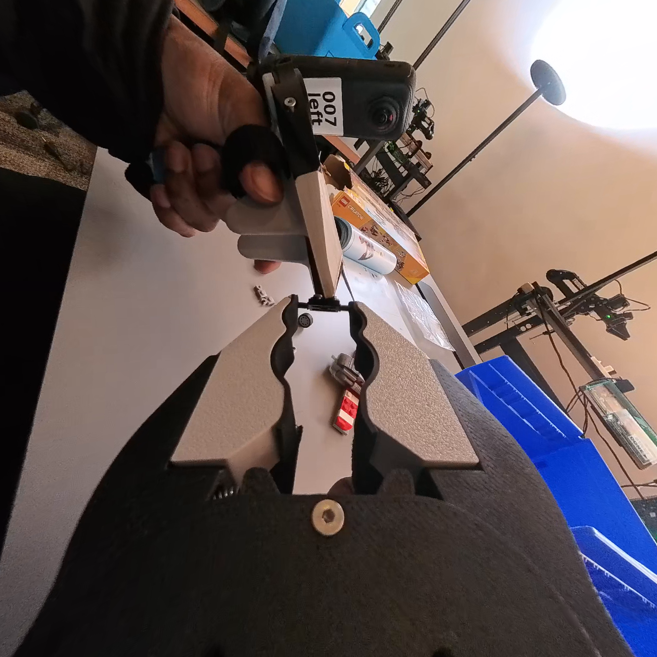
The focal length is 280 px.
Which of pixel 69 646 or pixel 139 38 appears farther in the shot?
pixel 139 38

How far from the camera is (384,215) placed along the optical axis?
606mm

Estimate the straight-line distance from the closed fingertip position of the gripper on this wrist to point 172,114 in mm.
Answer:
152

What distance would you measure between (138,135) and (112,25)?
0.159ft

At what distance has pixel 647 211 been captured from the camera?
1.95 metres

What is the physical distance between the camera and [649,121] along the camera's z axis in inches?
78.44

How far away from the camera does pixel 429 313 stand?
0.58m

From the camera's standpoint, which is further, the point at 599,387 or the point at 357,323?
the point at 599,387

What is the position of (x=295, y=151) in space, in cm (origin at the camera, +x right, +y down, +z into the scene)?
(-1.8, -9.5, 14.8)

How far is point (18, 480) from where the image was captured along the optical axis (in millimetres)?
110

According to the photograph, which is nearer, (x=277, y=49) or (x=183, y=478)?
(x=183, y=478)

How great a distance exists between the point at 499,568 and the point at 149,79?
0.25 metres

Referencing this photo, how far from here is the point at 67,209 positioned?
0.735 feet

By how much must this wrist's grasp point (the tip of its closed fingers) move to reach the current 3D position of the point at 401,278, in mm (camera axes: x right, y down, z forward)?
(162, -96, 454)

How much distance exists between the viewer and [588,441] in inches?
18.74

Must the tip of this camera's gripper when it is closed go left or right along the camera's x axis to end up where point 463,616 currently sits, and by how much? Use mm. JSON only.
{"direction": "right", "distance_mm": 21}

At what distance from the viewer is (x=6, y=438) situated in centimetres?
11.4

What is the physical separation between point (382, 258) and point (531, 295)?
137.5 cm

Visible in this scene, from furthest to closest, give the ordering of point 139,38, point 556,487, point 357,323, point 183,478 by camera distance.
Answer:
point 556,487 > point 139,38 > point 357,323 > point 183,478

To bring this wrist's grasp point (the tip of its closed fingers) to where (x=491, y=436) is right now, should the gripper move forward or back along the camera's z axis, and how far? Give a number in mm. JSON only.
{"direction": "back", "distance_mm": 83}

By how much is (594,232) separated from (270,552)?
3.06m

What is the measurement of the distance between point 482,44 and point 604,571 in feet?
14.56

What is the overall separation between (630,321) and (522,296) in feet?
3.73

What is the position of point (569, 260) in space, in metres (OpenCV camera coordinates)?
(1.956, -0.553, 2.233)

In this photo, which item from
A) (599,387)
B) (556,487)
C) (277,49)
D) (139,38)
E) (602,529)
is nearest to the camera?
(139,38)

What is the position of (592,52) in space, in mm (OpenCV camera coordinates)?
(2173, -2272, 2269)

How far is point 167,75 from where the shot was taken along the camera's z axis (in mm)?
161
